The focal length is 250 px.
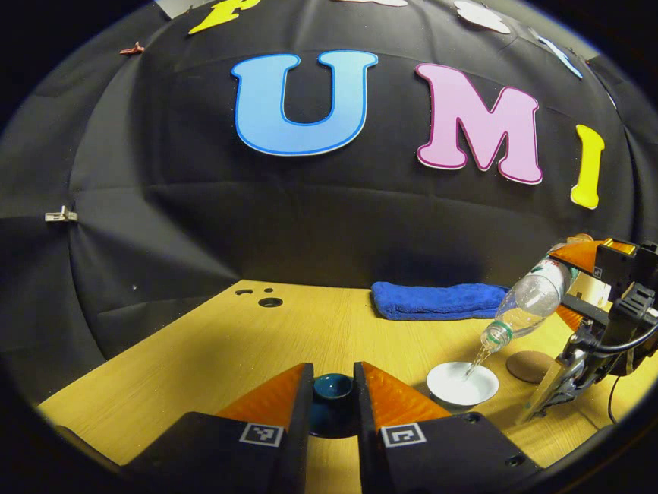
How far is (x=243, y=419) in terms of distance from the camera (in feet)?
0.229

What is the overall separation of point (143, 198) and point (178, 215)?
4.83 inches

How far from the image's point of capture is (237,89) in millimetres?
393

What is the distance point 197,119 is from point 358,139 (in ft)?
1.218

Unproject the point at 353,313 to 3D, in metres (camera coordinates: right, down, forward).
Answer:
(0.049, 0.151, 0.464)

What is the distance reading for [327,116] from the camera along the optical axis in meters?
0.418

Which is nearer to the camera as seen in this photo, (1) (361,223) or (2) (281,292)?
(1) (361,223)

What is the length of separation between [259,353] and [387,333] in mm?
214

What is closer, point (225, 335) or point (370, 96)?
point (225, 335)

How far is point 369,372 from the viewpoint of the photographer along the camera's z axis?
12.1cm

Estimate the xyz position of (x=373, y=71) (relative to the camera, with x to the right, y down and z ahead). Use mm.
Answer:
(94, -428, 377)

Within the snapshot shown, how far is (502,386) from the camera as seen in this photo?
0.621ft

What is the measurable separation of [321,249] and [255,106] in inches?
15.67

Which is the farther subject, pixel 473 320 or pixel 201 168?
pixel 201 168

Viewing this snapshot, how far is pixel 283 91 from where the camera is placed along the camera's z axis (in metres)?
0.396

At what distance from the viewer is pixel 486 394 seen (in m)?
0.141

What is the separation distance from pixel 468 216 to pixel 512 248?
0.166 meters

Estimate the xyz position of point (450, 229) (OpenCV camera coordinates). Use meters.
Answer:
(0.271, -0.044, 0.487)

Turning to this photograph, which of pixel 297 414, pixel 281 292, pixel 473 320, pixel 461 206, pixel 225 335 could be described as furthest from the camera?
pixel 281 292

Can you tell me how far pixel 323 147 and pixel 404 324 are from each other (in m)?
0.415

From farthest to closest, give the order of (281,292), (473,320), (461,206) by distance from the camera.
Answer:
(281,292) > (461,206) > (473,320)

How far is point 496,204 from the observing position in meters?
0.444

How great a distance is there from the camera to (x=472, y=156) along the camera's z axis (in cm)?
42.1
